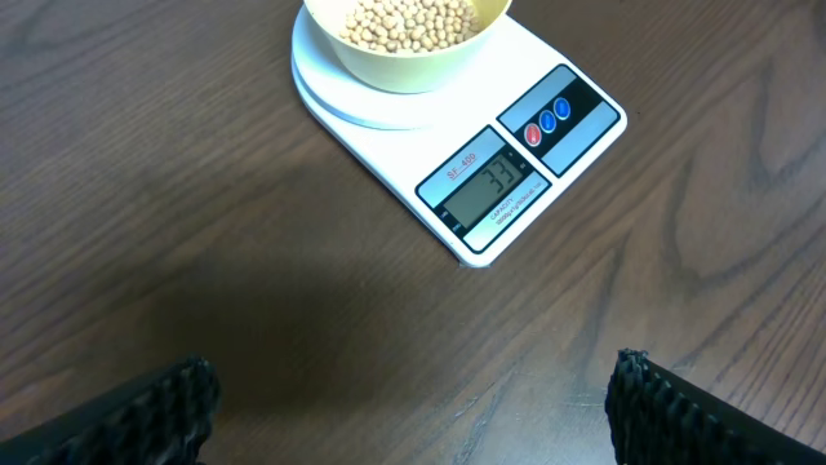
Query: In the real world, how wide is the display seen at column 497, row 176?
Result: The display seen at column 497, row 176 has a width of 2.0 centimeters.
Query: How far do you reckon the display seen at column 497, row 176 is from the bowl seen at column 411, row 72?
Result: Taking depth into account, the display seen at column 497, row 176 and the bowl seen at column 411, row 72 are 7.9 centimeters apart.
